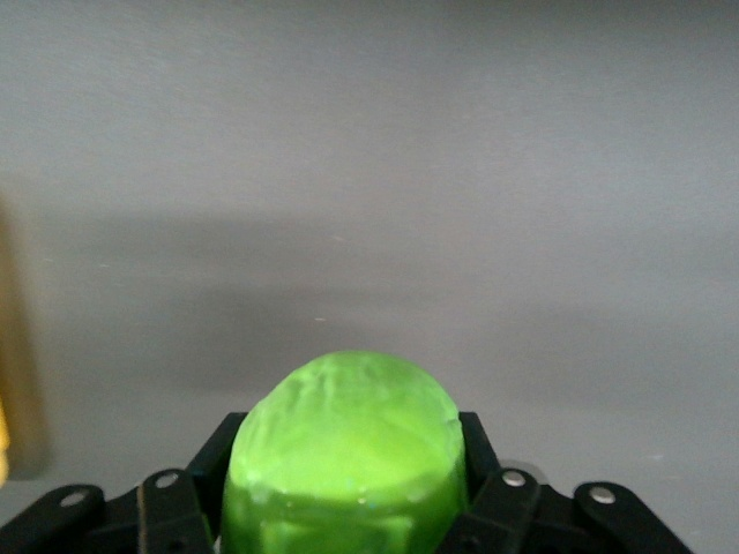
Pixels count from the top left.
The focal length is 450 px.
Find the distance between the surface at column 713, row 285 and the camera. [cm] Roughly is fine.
31 centimetres

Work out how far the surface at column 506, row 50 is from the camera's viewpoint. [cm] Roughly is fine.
28 centimetres

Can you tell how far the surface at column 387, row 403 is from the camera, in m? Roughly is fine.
0.13 metres

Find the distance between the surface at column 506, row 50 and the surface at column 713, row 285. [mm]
220 millimetres

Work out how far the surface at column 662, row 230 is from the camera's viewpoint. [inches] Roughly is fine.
12 inches

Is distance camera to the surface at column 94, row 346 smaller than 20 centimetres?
nope

